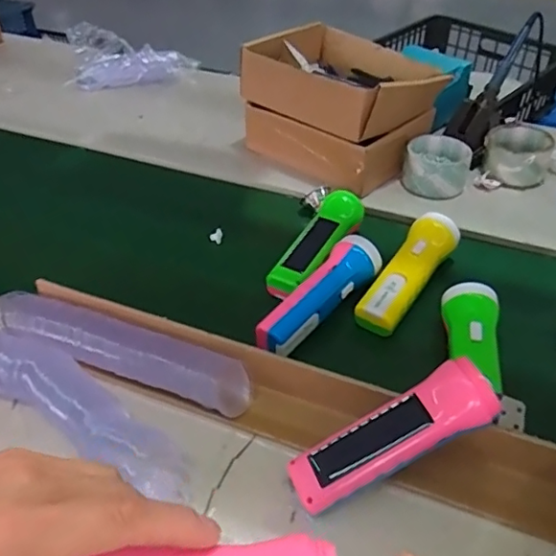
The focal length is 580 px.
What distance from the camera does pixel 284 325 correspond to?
1.785 ft

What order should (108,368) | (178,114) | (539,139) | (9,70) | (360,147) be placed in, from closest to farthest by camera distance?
(108,368) < (360,147) < (539,139) < (178,114) < (9,70)

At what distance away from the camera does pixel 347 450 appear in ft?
1.42

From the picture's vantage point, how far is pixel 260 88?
0.79 m

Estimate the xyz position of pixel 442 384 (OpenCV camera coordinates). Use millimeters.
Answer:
(120, 78, 425)

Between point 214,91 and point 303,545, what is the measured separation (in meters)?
0.91

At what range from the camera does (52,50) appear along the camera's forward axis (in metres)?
1.14

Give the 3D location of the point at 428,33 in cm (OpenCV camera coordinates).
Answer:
(43.2, -70.1, 166.6)

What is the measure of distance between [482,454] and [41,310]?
40.3 centimetres

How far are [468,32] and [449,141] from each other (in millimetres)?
1045

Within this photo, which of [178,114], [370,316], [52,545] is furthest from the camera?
[178,114]

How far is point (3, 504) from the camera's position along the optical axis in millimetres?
198

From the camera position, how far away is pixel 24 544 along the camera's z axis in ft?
0.63

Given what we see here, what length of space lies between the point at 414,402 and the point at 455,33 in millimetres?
1522

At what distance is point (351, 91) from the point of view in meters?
0.69

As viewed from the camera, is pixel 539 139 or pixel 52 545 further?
pixel 539 139

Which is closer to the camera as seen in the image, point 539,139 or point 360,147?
point 360,147

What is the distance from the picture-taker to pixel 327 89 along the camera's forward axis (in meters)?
0.71

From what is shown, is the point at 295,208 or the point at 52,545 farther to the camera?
the point at 295,208

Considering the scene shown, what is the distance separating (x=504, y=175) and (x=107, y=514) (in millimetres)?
718

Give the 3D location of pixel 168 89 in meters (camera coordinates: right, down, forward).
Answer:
(-0.195, -0.334, 1.032)

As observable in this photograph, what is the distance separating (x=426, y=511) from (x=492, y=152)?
1.745ft

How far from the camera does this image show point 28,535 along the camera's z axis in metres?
0.19
